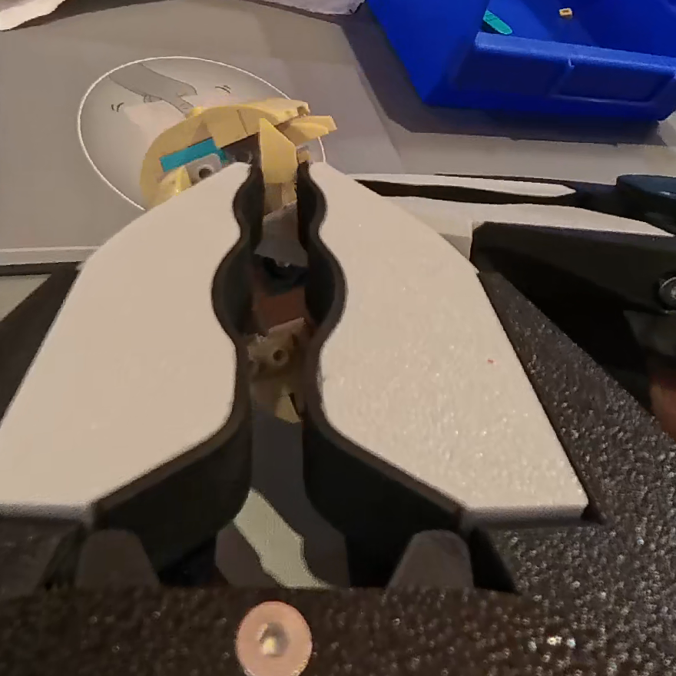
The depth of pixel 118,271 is 9.1 cm.
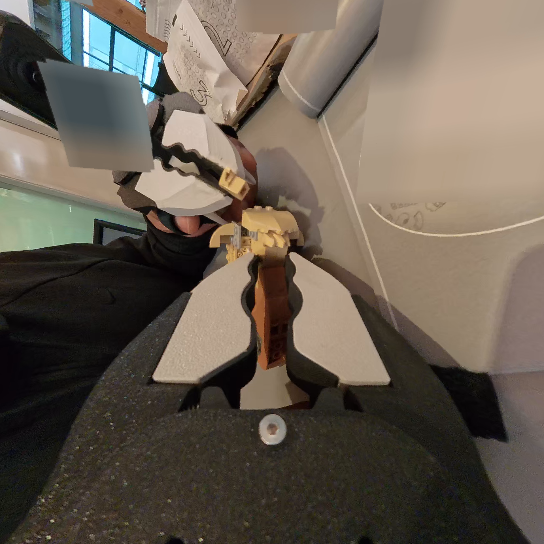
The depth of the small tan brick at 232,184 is 11.6 cm.
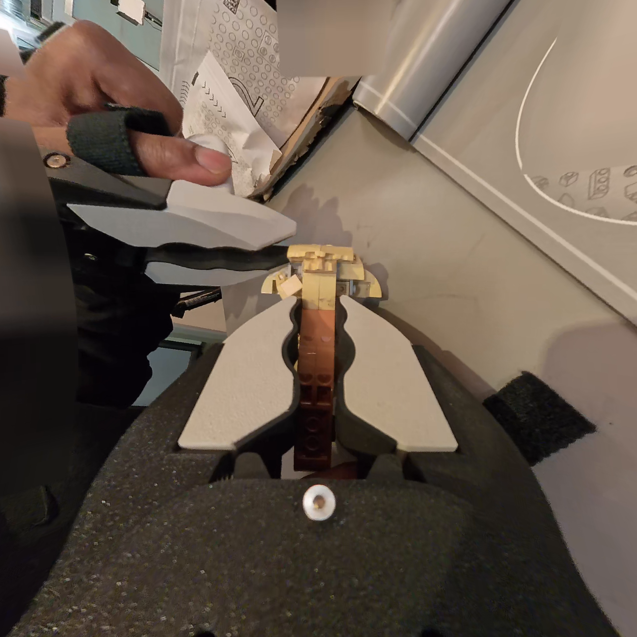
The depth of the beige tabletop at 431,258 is 13.3 cm.
